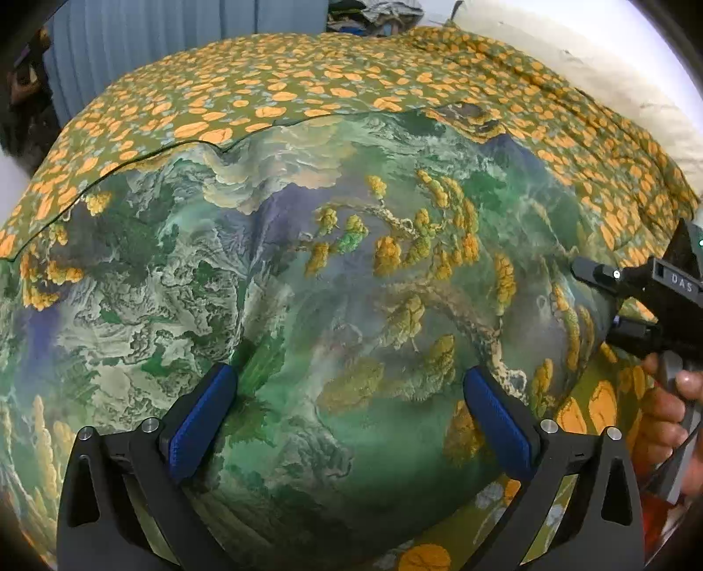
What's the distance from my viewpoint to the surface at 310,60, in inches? It's roughly 21.1 inches from the lens.
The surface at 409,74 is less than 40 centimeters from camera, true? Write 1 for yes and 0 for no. 0
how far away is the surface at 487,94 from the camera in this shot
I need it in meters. The camera is 0.575 meters from the surface at 487,94.
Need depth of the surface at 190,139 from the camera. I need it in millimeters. The surface at 190,139 sits about 276 millimeters away.
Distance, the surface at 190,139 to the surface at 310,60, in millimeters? 509 millimeters or so.
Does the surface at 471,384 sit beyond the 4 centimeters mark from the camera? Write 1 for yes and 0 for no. 1
